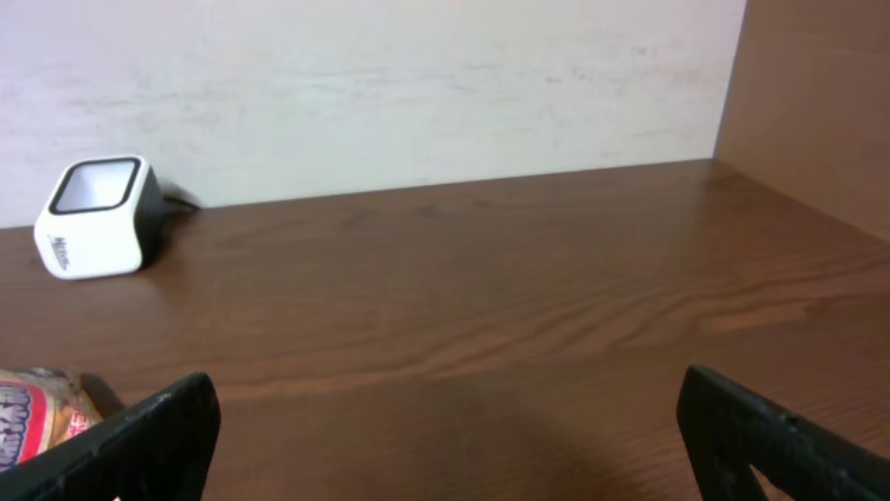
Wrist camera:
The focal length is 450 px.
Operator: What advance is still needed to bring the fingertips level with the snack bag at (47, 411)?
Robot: Approx. 11.4 cm.
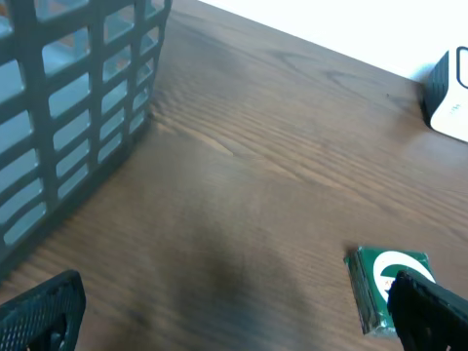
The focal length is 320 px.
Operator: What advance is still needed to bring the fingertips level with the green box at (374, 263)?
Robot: Approx. 12.1 cm.
